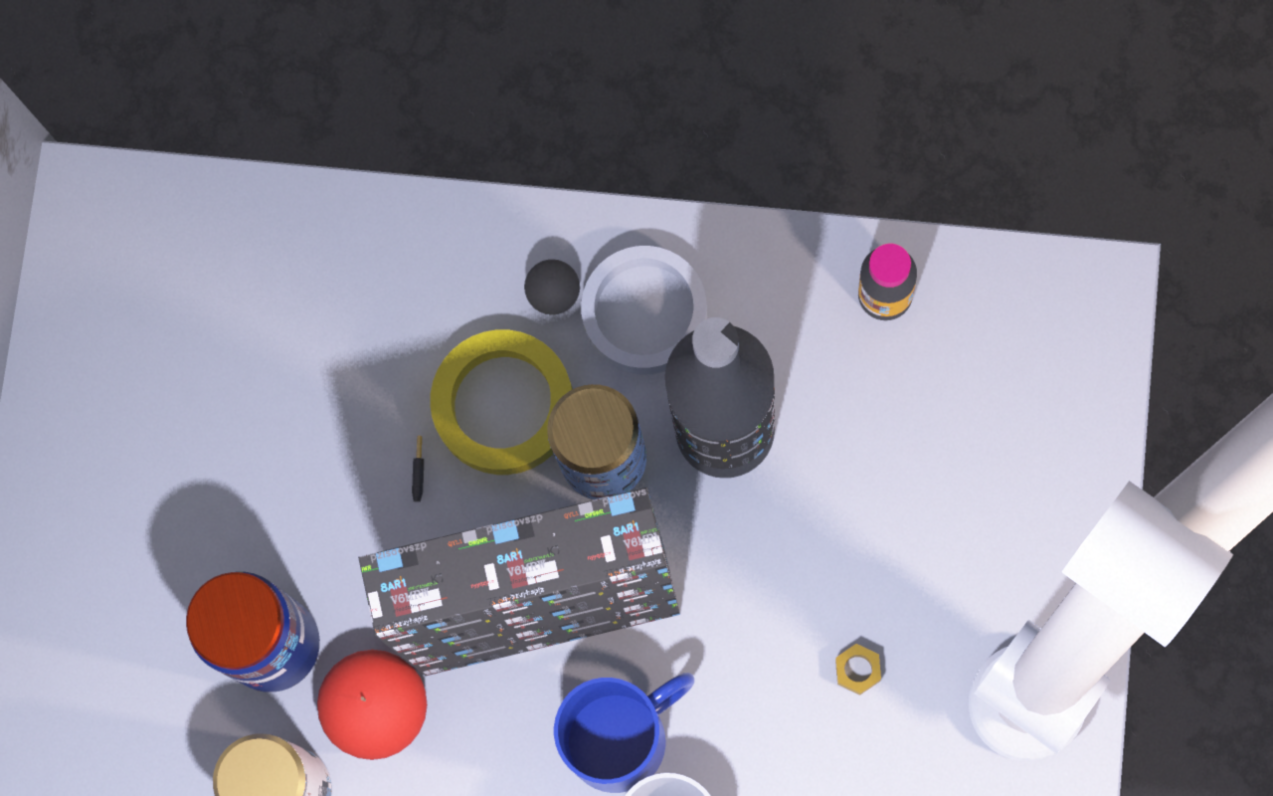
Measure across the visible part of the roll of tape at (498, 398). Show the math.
Actual span ≈ 11.1 cm
Endpoints: (477, 470), (518, 332)
Span in the image = √((518 − 477)² + (470 − 332)²) = 144 px
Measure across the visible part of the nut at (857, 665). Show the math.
Actual span ≈ 3.7 cm
Endpoints: (856, 644), (860, 693)
Span in the image = √((860 − 856)² + (693 − 644)²) = 49 px
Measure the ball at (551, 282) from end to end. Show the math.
Actual span ≈ 4.2 cm
Endpoints: (551, 259), (551, 314)
Span in the image = 314 − 259 = 55 px
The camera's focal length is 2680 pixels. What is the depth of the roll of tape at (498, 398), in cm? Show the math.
Distance = focal length × actual span ÷ span in the image = 2680 × 11.1 ÷ 144 = 206.6 cm
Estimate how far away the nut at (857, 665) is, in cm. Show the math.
Distance = focal length × actual span ÷ span in the image = 2680 × 3.7 ÷ 49 = 202.4 cm
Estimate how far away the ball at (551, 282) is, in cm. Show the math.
Distance = focal length × actual span ÷ span in the image = 2680 × 4.2 ÷ 55 = 204.7 cm
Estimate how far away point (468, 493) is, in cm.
204.1
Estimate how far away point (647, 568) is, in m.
1.760
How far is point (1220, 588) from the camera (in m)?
2.684
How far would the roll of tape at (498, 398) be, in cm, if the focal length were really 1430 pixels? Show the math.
Distance = focal length × actual span ÷ span in the image = 1430 × 11.1 ÷ 144 = 110.2 cm
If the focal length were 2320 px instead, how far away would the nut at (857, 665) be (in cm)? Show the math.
Distance = focal length × actual span ÷ span in the image = 2320 × 3.7 ÷ 49 = 175.2 cm
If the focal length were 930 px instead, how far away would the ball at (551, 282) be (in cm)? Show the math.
Distance = focal length × actual span ÷ span in the image = 930 × 4.2 ÷ 55 = 71.0 cm
